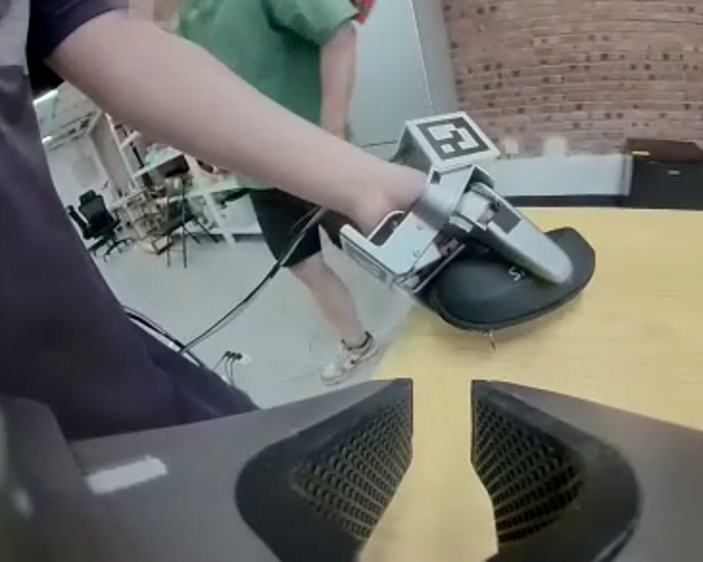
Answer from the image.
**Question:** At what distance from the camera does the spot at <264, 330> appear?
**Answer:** 1599mm

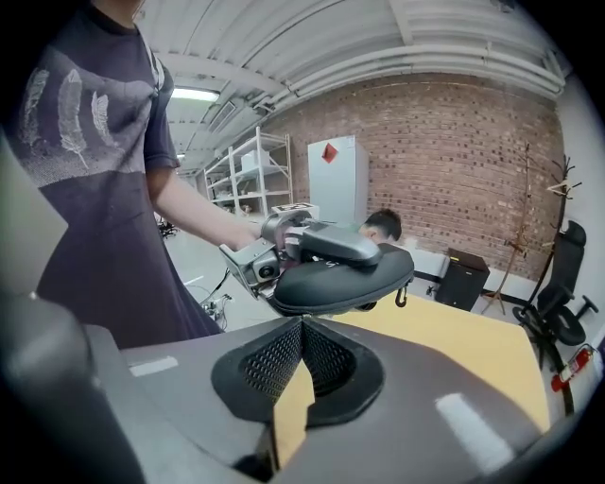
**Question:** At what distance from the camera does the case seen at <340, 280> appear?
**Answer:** 114mm

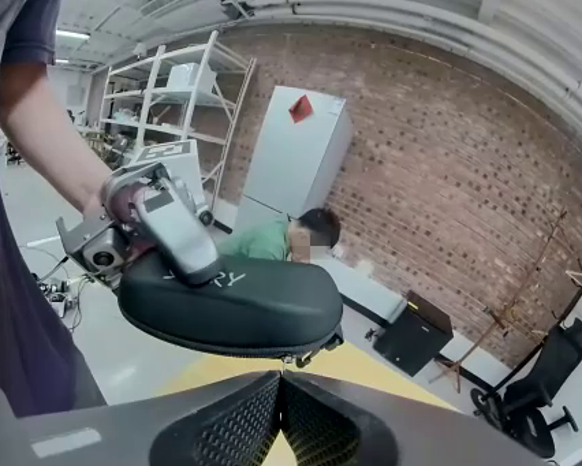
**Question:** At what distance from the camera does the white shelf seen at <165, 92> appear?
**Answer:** 1783mm

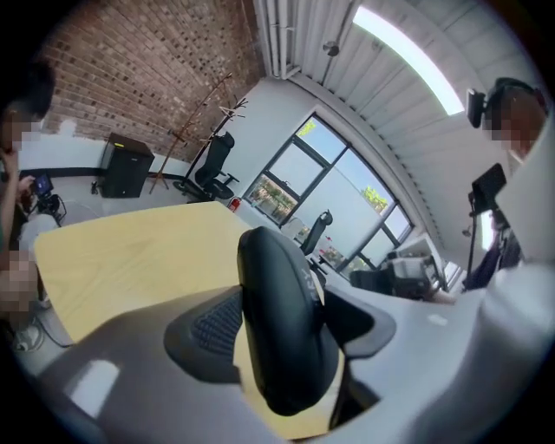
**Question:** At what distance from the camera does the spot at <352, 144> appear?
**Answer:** 2026mm

